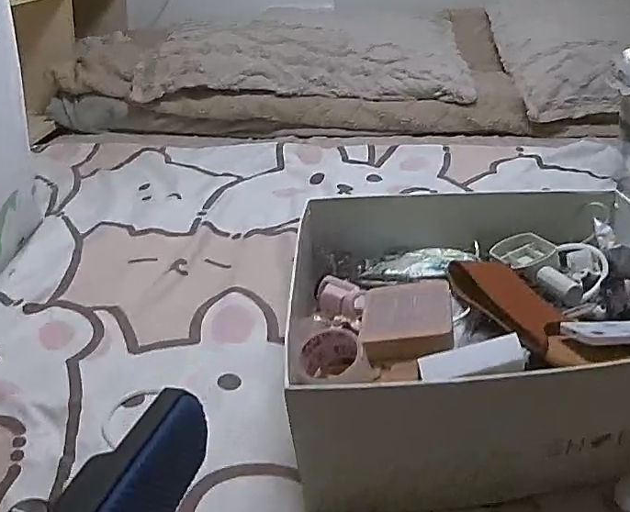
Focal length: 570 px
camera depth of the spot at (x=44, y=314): 532 millimetres
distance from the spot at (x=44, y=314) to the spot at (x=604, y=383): 507 millimetres
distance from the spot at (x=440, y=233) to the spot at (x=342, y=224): 93 millimetres
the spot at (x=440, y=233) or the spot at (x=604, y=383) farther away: The spot at (x=440, y=233)
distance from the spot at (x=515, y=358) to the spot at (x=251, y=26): 975 millimetres
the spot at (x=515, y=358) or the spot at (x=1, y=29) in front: The spot at (x=515, y=358)
